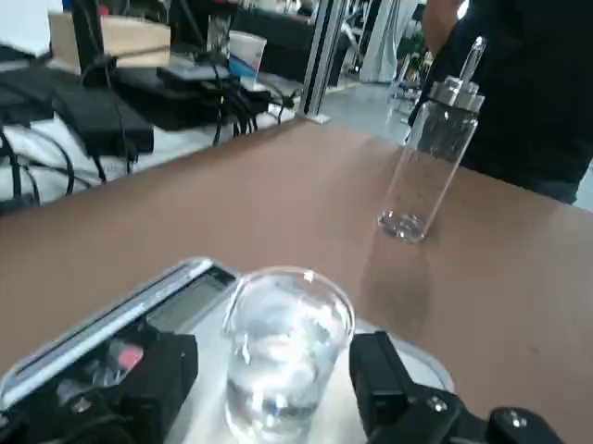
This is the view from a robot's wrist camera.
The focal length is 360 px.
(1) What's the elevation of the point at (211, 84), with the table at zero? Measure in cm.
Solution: Roughly 6.3 centimetres.
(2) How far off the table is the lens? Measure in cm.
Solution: Roughly 19.4 centimetres.
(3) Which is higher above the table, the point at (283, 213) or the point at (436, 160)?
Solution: The point at (436, 160).
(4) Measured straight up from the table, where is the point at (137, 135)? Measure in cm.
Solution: Roughly 2.1 centimetres.
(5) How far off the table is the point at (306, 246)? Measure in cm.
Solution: Roughly 0.0 centimetres.
